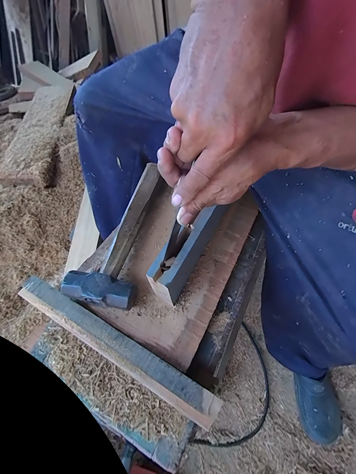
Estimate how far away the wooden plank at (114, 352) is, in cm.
31.4
